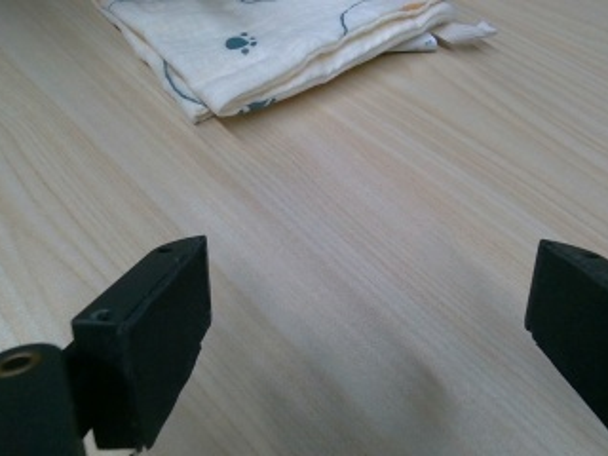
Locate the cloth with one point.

column 295, row 42

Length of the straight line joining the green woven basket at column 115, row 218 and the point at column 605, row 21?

I can't see the green woven basket here.

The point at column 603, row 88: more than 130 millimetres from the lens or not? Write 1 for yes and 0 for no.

1

